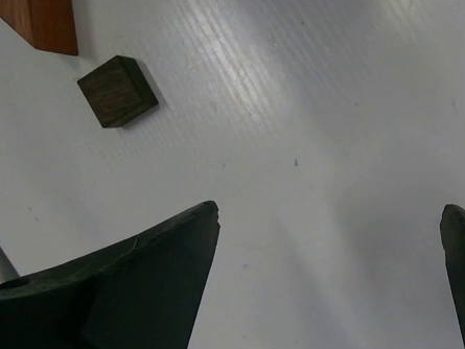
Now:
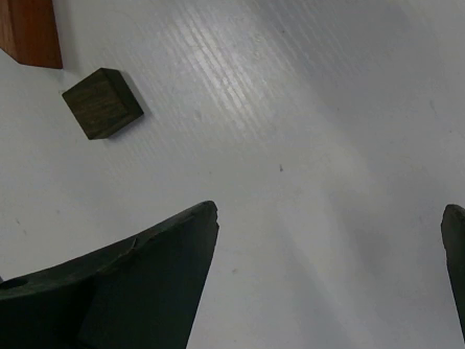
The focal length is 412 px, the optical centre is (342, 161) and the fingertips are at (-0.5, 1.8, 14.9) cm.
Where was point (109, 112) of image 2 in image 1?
[124, 101]
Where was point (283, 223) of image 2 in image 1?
[295, 219]
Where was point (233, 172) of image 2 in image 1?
[247, 166]
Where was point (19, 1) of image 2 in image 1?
out of view
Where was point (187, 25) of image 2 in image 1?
[205, 14]
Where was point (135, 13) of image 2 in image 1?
[152, 0]
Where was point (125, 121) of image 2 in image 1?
[140, 110]
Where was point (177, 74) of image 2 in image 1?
[193, 64]
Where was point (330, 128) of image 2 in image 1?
[347, 123]
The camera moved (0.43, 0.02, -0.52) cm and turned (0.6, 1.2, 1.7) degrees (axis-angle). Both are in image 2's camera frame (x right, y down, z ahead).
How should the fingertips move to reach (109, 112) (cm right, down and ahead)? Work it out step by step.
Same point in image 1: (124, 101)
Lens distortion: small
With the camera's turn undone = (124, 101) rotated by (-0.6, -1.2, -1.7) degrees = (111, 111)
Shift in x = 111 − 109 = 2 px, too small to triangulate
Depth by eye ≈ 22.3 cm
Right of the camera ≈ -12.8 cm
Down from the camera ≈ -2.7 cm
Offset = (right, down, depth) − fingertips = (-12.8, -2.7, 22.3) − (-0.5, 1.8, 14.9) = (-12.3, -4.5, 7.4) cm
Between the fingers? no
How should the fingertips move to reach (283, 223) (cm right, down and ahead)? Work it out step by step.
Same point in image 1: (295, 219)
Lens distortion: small
With the camera's turn undone = (295, 219) rotated by (-0.6, -1.2, -1.7) degrees = (288, 225)
Shift in x = 288 − 283 = 5 px, too small to triangulate
Depth by eye ≈ 23.7 cm
Right of the camera = (x − centre x) × depth ÷ focal length = (283 − 342) × 23.7 ÷ 412 = -3.4 cm
Down from the camera = (y − centre y) × depth ÷ focal length = (223 − 161) × 23.7 ÷ 412 = 3.6 cm
Offset = (right, down, depth) − fingertips = (-3.4, 3.6, 23.7) − (-0.5, 1.8, 14.9) = (-2.9, 1.8, 8.8) cm
Between the fingers? no
